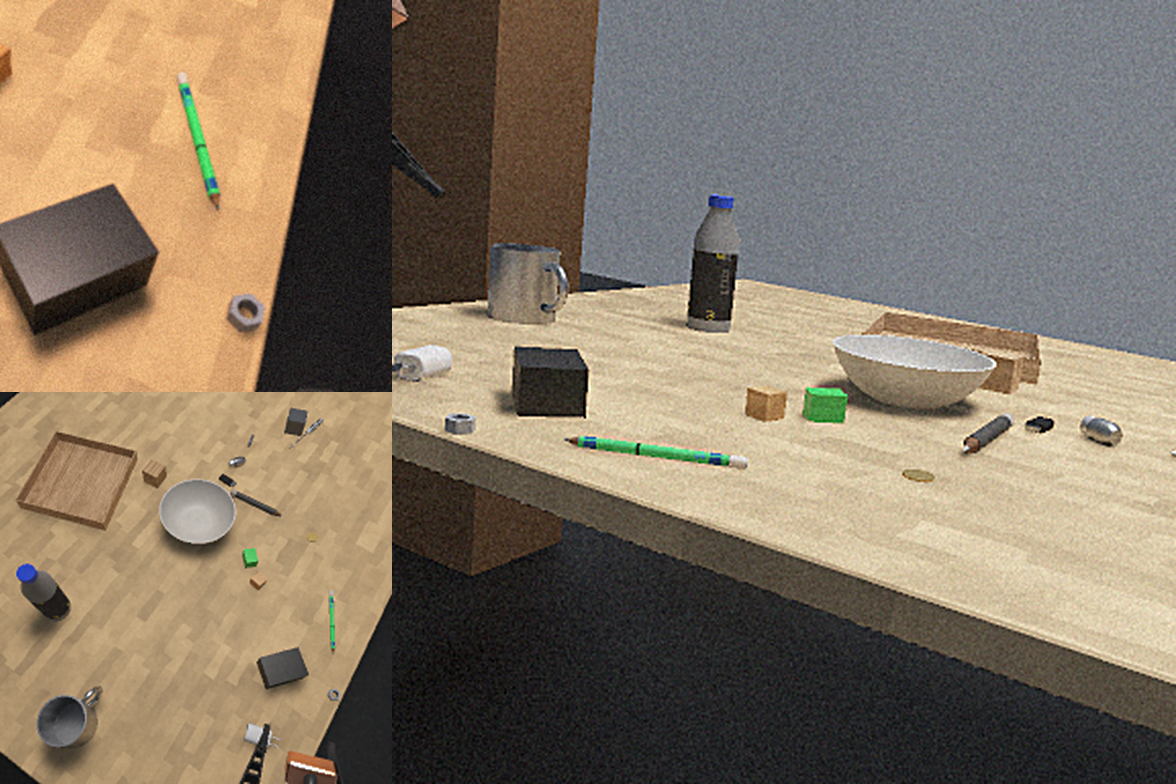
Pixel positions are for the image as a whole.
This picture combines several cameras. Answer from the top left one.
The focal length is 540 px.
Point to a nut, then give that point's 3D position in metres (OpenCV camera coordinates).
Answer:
(248, 304), at (0.031, 0.066, 0.329)

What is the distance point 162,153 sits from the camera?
15.53 inches

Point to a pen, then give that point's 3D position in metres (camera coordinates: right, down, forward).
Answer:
(199, 139), at (0.001, -0.040, 0.400)

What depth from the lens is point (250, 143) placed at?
0.422m

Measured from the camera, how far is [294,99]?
1.531 ft

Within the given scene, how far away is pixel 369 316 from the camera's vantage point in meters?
1.213

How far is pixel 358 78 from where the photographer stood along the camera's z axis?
1.739 meters

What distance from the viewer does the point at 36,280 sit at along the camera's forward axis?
10.43 inches
